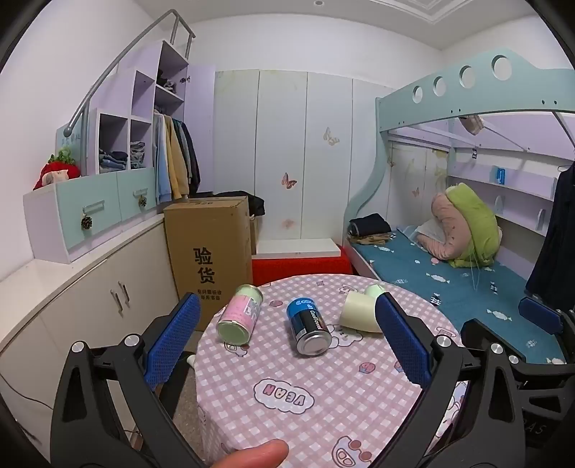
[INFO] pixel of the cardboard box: (210, 248)
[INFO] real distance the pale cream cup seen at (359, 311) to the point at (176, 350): 385 mm
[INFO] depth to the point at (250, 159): 1698 mm
